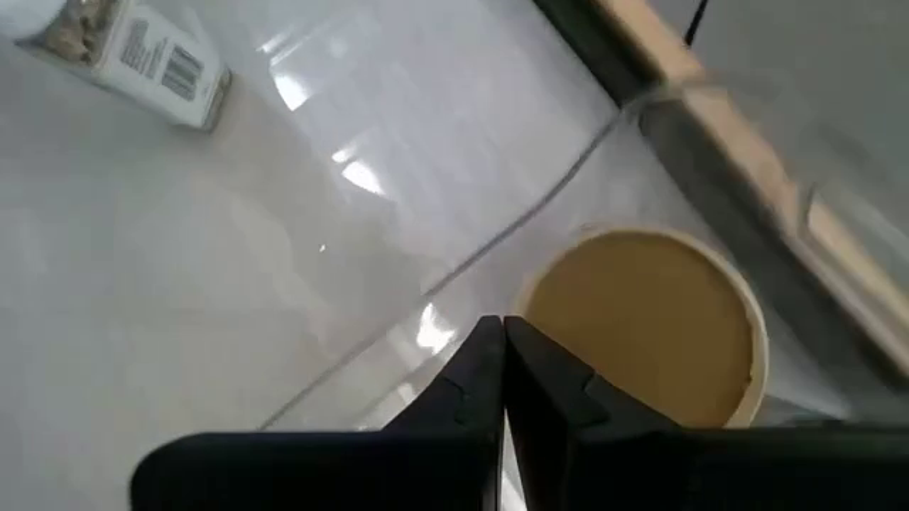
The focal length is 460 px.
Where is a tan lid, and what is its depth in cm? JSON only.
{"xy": [652, 330], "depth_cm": 11.7}
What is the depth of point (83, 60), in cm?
20.3
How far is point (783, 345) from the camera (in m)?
0.204
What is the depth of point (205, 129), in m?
0.279
